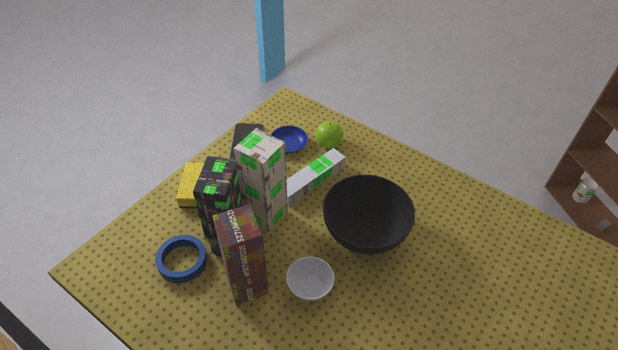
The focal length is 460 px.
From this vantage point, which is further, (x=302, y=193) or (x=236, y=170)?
(x=302, y=193)

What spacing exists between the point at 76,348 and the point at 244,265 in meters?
1.328

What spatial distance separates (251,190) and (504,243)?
1.815ft

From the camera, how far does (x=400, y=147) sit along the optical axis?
119.2 centimetres

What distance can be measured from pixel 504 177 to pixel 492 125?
1.294ft

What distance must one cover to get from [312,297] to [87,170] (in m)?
1.873

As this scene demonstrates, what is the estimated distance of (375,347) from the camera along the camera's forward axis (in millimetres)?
847

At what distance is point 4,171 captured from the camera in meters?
2.355

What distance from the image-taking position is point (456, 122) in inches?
104.65

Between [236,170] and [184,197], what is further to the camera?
[184,197]

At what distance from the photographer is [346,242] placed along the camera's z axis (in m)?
0.905

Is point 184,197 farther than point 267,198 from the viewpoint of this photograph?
Yes

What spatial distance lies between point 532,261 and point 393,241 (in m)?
0.294

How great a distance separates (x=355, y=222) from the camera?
3.370 ft

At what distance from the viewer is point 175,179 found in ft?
3.634

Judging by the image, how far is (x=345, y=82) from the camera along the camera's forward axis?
9.469 ft

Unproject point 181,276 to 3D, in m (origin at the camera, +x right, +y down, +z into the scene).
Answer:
(-0.250, 0.199, 0.910)

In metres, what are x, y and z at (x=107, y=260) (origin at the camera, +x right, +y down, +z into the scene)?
(-0.415, 0.177, 0.959)

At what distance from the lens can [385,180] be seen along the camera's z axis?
1012 mm

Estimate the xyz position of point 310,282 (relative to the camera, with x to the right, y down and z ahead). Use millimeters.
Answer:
(2, 215, 928)

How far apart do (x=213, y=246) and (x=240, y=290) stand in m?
0.125
